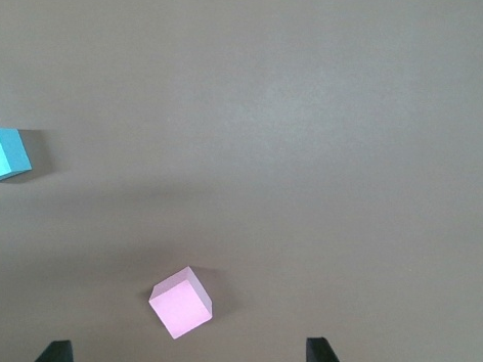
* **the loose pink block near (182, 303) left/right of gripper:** Left
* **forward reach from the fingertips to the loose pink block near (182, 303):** 33.2 cm
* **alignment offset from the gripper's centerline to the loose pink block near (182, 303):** 3.0 cm left, 11.1 cm down
